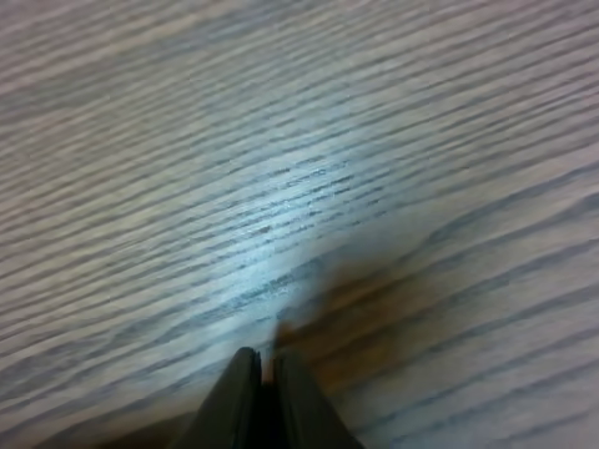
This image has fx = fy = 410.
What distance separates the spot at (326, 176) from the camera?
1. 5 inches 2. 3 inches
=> 1. 5 inches
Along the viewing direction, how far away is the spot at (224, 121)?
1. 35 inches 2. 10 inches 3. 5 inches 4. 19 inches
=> 3. 5 inches
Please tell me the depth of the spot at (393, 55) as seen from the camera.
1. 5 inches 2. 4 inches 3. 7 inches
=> 1. 5 inches
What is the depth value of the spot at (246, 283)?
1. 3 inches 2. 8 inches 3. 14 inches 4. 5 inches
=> 4. 5 inches
